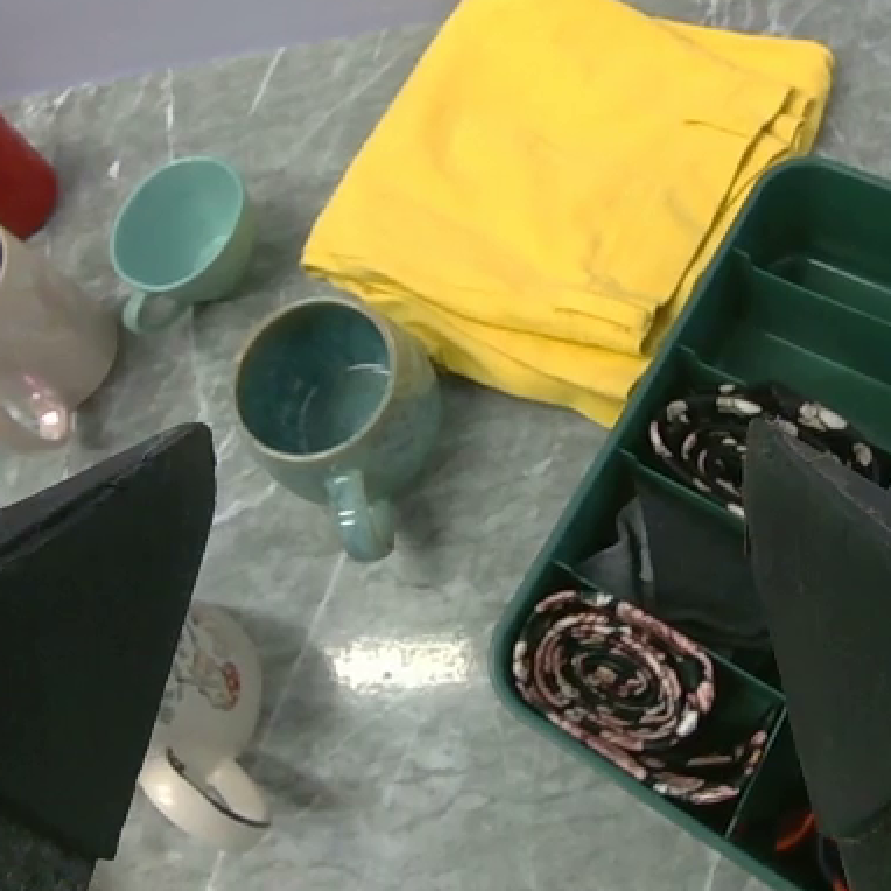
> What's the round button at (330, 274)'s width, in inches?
not found
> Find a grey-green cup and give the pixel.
(330, 397)
